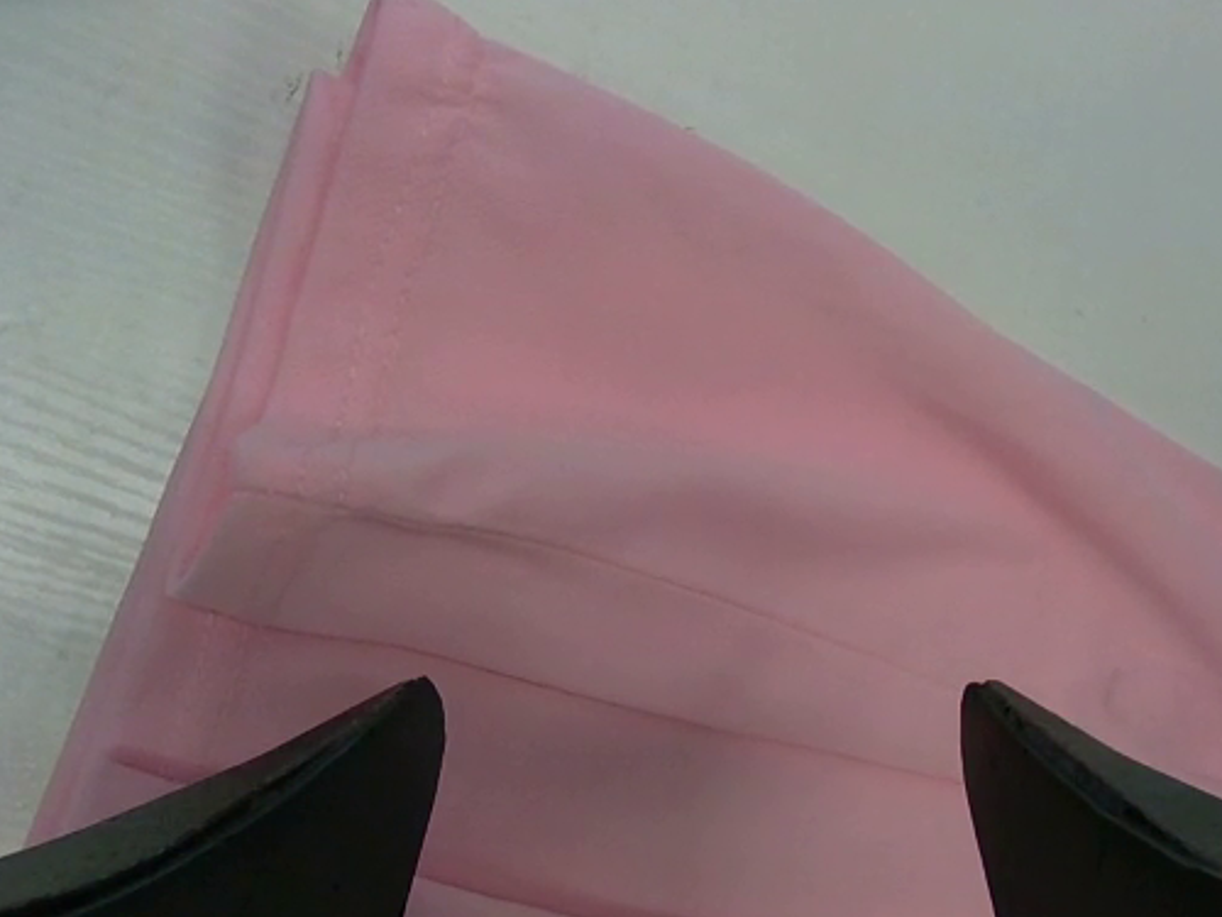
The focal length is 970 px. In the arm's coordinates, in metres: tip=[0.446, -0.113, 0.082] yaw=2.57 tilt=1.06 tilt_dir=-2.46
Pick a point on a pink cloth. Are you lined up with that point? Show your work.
Pink cloth: pixel (580, 431)
Going straight down, the gripper lands at: (577, 693)
Error right in the image ≈ -0.002 m
Error up in the image ≈ 0.056 m
Image right, in the arm's axes = (cos(yaw), sin(yaw)) = (cos(2.57), sin(2.57)) = (-0.841, 0.541)
Image up, in the arm's axes = (-sin(yaw), cos(yaw)) = (-0.541, -0.841)
Move = error right × image right + error up × image up = -0.002 × (-0.841, 0.541) + 0.056 × (-0.541, -0.841) = (-0.029, -0.048) m
Goal = tip + move = (0.446, -0.113) + (-0.029, -0.048) = (0.417, -0.161) m
Distance to move = √((-0.029)² + (-0.048)²) = 0.056 m
Lined up (within 0.02 m)? 0.056 ≥ 0.02, so no
